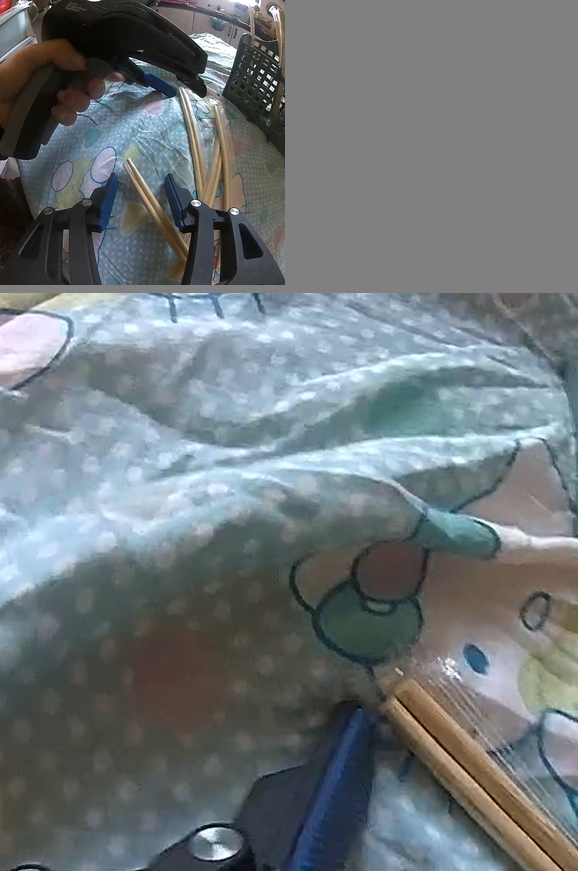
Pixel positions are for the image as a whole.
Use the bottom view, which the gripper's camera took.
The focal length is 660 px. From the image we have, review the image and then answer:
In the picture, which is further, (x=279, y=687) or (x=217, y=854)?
(x=279, y=687)

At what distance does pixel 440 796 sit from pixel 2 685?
0.265ft

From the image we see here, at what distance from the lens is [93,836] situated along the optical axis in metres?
0.10

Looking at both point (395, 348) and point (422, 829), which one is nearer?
point (422, 829)

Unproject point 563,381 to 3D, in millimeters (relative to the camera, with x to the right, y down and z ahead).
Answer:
(80, -61, 178)

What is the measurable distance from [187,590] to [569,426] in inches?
4.66

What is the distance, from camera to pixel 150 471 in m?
0.12

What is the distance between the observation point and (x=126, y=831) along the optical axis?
10.0cm

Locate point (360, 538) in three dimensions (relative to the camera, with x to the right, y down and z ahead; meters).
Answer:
(0.013, -0.008, 0.120)

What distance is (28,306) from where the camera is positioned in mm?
127

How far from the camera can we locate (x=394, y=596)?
5.07 inches

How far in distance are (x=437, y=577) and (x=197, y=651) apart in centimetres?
5.2

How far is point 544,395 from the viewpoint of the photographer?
17.0 cm

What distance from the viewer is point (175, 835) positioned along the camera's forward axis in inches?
4.02

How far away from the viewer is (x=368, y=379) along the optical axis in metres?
0.15

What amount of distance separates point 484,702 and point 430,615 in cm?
2.1

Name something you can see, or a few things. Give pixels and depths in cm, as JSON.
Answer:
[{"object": "patterned cloth", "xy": [58, 420], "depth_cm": 12.1}]

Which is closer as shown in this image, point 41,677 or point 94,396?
point 41,677
